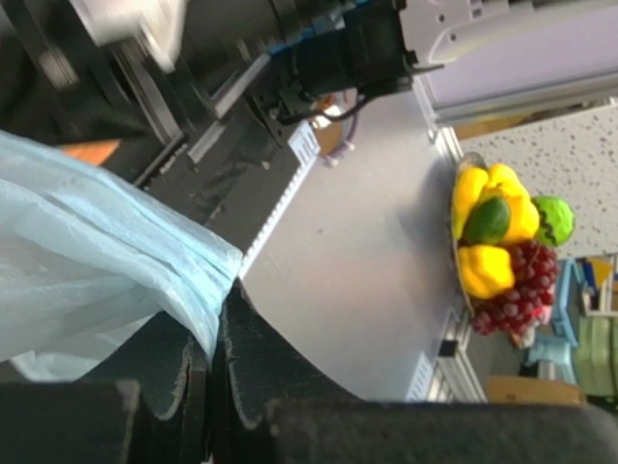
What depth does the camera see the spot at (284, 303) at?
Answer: 578 millimeters.
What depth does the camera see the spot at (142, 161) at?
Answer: 443 millimeters.
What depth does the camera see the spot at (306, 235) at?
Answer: 618 millimeters.
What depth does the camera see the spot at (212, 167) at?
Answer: 505 millimeters.
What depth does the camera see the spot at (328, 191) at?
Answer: 661 millimeters.
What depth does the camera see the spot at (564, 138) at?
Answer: 2423 millimeters.
